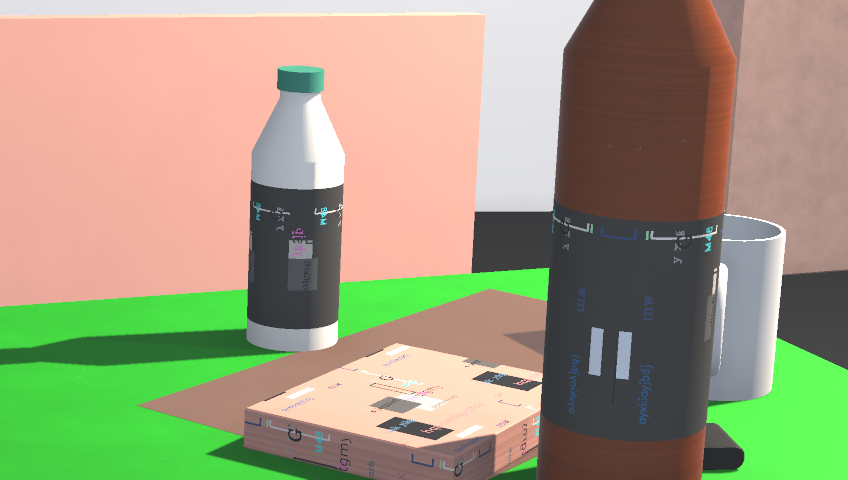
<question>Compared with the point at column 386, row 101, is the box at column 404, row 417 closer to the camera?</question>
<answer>yes</answer>
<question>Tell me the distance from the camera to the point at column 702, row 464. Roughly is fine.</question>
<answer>104cm</answer>
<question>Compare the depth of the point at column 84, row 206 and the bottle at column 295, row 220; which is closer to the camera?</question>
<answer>the bottle at column 295, row 220</answer>
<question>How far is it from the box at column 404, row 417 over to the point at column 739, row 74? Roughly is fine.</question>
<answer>332cm</answer>
